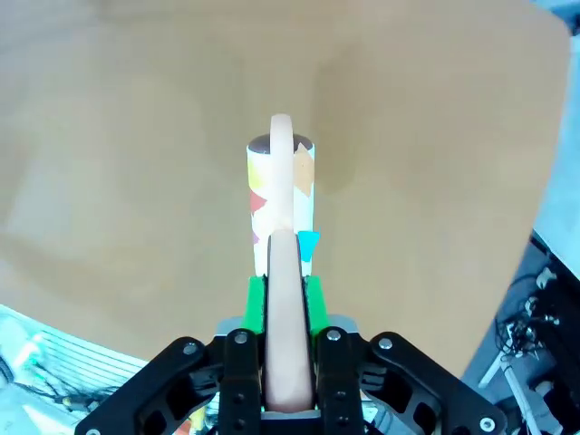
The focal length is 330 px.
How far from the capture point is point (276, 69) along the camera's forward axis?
30.4 cm

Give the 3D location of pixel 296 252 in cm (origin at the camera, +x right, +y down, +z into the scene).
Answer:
(0.3, 1.4, 16.0)

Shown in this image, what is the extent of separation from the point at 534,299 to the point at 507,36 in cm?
168.8

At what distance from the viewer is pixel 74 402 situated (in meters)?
0.67

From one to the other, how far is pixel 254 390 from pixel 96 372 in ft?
2.60

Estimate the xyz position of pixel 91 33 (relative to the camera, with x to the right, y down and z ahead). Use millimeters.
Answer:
(-238, -230, 296)

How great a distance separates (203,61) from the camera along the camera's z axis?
1.002ft

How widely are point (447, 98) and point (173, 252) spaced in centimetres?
36.3

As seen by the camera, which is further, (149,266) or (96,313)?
(96,313)

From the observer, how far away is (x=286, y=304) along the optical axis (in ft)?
0.43

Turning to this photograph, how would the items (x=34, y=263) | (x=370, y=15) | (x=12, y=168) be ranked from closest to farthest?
(x=370, y=15) < (x=12, y=168) < (x=34, y=263)

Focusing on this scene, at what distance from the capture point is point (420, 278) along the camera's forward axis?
38.0 cm

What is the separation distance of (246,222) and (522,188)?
13.12 inches

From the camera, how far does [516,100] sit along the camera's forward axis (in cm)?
28.6

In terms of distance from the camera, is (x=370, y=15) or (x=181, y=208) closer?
(x=370, y=15)

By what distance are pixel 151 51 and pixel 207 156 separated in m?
0.14

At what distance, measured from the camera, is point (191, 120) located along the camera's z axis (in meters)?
0.33

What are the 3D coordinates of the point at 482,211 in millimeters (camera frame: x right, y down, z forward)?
(225, -15, 340)

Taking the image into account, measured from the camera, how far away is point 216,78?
1.023 feet

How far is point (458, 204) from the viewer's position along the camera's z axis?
34.0cm

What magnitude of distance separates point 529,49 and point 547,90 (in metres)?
0.05

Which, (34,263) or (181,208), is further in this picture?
(34,263)

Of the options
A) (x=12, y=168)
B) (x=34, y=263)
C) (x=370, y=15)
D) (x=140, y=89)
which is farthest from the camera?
(x=34, y=263)
